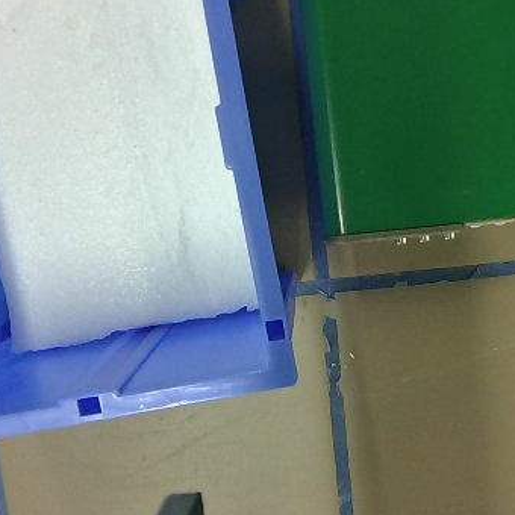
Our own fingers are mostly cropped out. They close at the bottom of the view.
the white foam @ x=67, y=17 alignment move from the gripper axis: Left by 7.4 inches; up by 6.6 inches.
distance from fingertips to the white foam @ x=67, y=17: 14.6 inches.
